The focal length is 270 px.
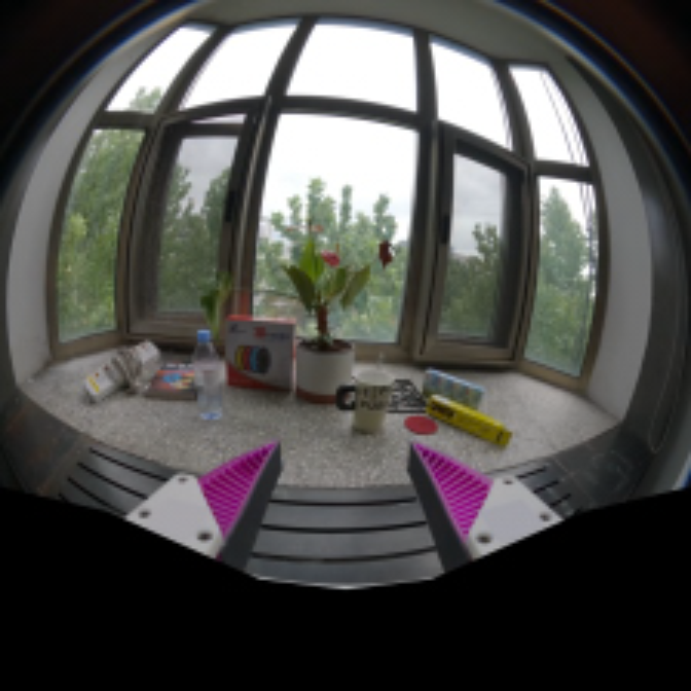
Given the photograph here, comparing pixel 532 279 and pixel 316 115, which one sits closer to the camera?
pixel 316 115

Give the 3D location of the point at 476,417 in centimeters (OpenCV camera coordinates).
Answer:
(33.9, 19.0, 62.4)

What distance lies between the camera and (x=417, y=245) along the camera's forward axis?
1.04 m

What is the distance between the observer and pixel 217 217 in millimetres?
901

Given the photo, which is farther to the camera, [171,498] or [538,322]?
[538,322]

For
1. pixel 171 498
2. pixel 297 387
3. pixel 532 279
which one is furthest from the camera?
pixel 532 279

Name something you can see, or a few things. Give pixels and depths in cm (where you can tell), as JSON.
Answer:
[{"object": "windowsill", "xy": [94, 417]}, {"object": "potted plant", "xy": [325, 325], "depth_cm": 75.9}]

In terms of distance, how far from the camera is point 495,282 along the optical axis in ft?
3.76

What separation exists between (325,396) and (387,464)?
0.933 ft

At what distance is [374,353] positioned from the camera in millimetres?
1151

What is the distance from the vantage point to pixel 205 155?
0.81 meters

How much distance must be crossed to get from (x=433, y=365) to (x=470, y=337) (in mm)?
243

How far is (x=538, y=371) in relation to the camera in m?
1.12

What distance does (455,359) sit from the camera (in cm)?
110.8

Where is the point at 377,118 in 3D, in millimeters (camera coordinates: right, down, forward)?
(141, -999, 865)

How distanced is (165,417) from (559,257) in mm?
1698

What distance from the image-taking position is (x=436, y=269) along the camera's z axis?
99.0 centimetres

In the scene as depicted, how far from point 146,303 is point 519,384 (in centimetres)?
172.2
